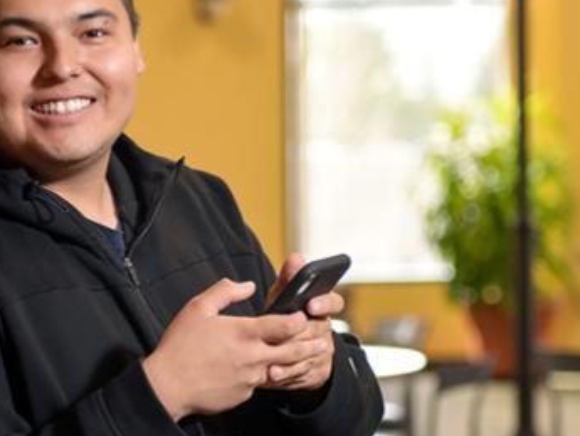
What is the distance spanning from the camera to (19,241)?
1.30 meters

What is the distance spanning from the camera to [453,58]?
34.8ft

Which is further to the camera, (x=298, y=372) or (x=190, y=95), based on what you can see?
(x=190, y=95)

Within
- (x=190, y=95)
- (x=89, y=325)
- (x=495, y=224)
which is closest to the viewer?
(x=89, y=325)

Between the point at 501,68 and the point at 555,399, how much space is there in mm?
5257

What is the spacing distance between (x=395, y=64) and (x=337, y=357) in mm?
9330

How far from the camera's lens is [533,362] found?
5.67 meters

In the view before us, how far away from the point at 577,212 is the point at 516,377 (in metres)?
4.44

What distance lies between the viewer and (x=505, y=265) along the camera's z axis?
32.3ft

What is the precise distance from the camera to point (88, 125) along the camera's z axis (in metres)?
1.32

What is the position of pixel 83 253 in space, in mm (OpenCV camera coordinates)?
(-163, 28, 1329)

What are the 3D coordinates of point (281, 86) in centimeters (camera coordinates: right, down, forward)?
(-2, -33, 421)

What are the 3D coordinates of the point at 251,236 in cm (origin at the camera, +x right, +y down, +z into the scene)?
(-4, 2, 154)

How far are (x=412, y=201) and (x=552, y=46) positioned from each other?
4.24 ft

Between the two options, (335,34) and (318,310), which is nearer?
(318,310)

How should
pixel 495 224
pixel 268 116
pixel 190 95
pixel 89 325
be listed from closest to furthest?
1. pixel 89 325
2. pixel 190 95
3. pixel 268 116
4. pixel 495 224

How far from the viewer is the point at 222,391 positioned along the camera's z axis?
1.26 metres

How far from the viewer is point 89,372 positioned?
1.29 meters

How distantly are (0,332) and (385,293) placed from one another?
30.0 feet

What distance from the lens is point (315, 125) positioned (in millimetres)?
10811

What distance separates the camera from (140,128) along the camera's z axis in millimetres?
1696

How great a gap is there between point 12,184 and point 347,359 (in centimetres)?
34

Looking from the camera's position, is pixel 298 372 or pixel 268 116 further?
pixel 268 116
